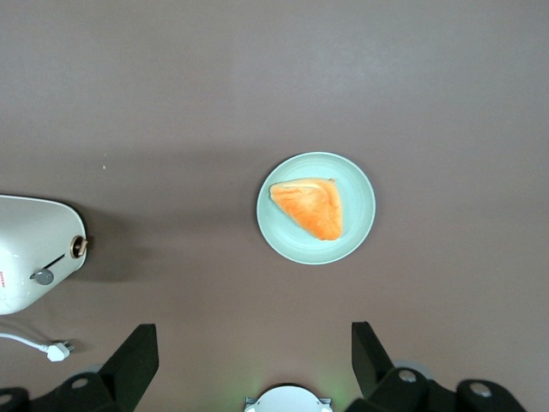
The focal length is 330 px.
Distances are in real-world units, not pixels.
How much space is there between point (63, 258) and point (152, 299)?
177 mm

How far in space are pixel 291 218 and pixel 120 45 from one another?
0.384 m

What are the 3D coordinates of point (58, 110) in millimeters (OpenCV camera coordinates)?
(-357, -157, 532)

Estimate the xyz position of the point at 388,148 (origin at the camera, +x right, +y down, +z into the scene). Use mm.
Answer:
(184, -97, 552)

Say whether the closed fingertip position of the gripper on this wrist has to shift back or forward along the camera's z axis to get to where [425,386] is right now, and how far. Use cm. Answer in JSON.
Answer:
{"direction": "back", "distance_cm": 6.5}

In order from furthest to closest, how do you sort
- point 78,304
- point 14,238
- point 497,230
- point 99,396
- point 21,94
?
point 78,304, point 497,230, point 21,94, point 14,238, point 99,396

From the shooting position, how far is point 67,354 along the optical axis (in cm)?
63.3

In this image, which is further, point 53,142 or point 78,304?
point 78,304

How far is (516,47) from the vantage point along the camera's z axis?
1.664 feet

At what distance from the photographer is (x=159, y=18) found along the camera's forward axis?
0.495 meters

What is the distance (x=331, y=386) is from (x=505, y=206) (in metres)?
0.493

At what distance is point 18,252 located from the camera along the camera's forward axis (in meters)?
0.444

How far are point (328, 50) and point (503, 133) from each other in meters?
0.324

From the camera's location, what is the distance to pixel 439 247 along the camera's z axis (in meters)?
0.604

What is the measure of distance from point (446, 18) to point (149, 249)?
0.620 m

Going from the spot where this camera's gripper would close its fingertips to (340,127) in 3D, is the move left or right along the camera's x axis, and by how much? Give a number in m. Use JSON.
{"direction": "right", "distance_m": 0.113}

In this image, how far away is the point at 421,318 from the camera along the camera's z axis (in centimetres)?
64.8

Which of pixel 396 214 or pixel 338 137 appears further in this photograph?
pixel 396 214

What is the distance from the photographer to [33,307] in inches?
25.16

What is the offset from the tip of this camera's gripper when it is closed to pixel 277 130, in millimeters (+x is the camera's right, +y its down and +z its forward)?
(9, -179, 387)

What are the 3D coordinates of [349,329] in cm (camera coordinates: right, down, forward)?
(14.2, 24.3, 65.4)

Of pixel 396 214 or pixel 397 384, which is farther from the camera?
pixel 396 214

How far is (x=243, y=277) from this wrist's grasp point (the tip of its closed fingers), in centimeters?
47.5

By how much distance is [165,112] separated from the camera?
534mm

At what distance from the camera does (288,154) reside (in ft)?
1.818

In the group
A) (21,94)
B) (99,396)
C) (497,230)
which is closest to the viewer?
(99,396)

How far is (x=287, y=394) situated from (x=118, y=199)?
51.2cm
